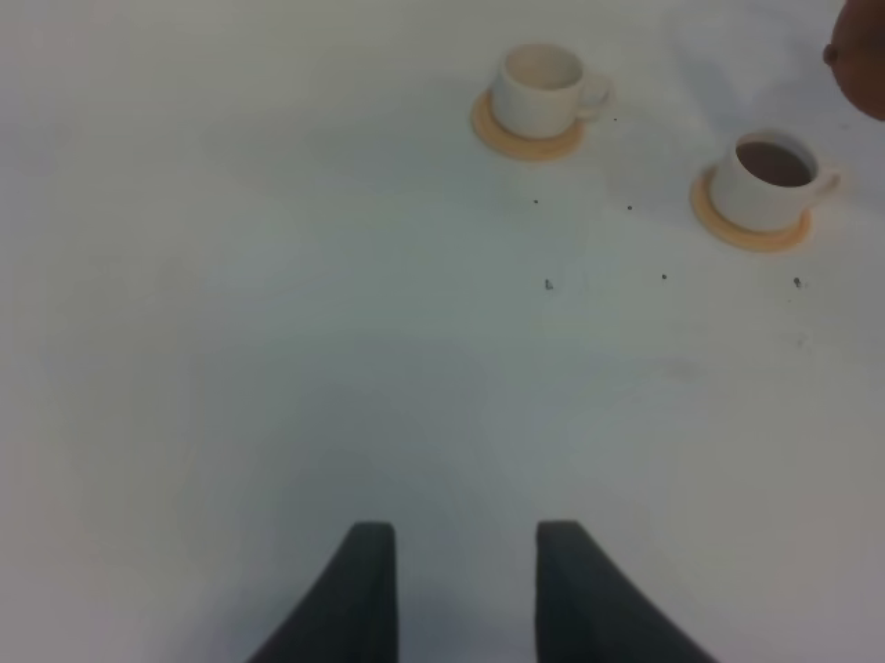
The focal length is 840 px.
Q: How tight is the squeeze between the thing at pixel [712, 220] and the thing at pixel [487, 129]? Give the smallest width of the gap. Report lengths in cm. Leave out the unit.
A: 7.2
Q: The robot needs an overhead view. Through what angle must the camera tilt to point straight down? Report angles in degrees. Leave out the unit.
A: 38
